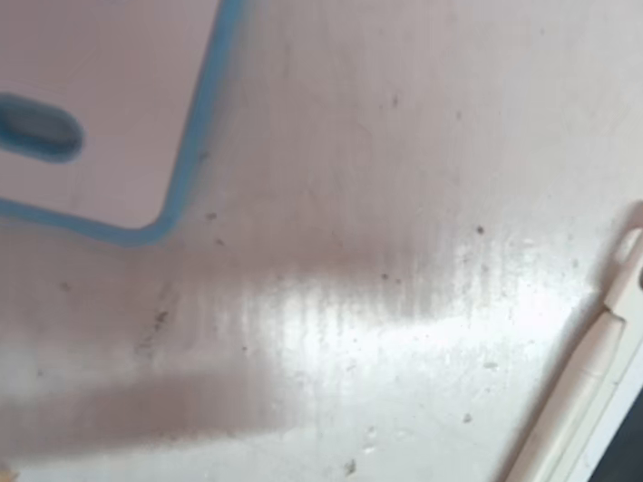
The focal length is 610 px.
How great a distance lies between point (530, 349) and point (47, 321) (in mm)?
85

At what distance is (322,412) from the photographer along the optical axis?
11.7 cm

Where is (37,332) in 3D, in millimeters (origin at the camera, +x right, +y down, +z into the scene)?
(-39, 13, 102)

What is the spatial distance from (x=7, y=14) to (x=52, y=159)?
17mm

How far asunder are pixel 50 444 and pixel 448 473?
0.242 feet

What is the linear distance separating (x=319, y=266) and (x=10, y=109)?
0.045 m

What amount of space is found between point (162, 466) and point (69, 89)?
0.060 meters

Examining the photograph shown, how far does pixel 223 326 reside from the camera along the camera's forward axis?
0.349 ft

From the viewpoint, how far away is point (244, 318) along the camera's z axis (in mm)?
106

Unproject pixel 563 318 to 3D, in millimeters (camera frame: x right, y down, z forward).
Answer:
(51, 15, 119)

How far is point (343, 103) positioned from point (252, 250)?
0.026 m

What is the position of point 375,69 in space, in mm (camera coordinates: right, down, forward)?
(9, -24, 94)

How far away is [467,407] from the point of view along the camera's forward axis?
0.404ft

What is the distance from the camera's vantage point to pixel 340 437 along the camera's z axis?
0.392 ft

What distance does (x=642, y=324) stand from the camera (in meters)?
0.124

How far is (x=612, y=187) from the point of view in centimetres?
11.0

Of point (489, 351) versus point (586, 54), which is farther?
point (489, 351)

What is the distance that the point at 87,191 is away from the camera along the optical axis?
0.095 metres

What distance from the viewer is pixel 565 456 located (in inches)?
5.31
